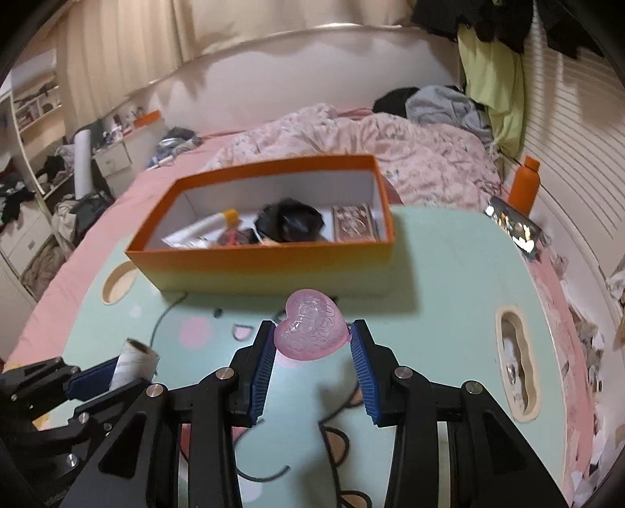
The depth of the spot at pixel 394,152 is 71.5 centimetres.
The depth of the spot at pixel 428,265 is 21.2 centimetres.
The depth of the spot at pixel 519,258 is 19.5 centimetres.
